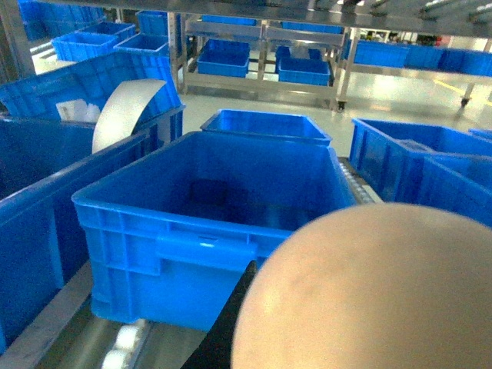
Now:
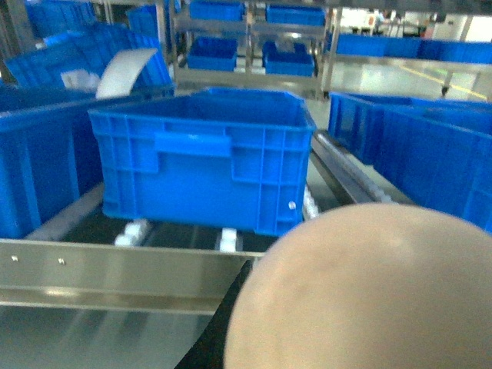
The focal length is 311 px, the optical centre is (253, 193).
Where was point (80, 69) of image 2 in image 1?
[77, 99]
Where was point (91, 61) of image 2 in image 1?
[90, 90]
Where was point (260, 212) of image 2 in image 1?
hidden
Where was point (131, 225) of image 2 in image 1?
[125, 330]
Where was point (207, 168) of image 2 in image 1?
[222, 276]
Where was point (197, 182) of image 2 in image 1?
[209, 290]
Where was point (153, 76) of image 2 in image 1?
[160, 101]
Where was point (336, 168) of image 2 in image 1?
hidden
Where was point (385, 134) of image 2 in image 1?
[424, 187]
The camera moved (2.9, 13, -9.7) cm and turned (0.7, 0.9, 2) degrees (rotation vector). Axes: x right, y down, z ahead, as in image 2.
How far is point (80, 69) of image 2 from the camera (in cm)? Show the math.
In image 1: (77, 99)
Lens distortion: small
Corrected for the turn = (77, 99) rotated by (-0.7, -0.9, -2) degrees = (68, 109)
Parallax in y = 109 - 69 = 40 px
Pixels from centre = 109 - 193 = -84 px
Depth = (focal length * move down - pixels from centre * move ahead) / parallax = (311 * 13 - (-84) * (-9.7)) / 40 = (4043 - 814.8) / 40 = 3228.2 / 40 = 80.7 cm
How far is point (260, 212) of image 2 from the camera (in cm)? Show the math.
In image 1: hidden, so can't triangulate
Estimated depth ≈ 44.4 cm
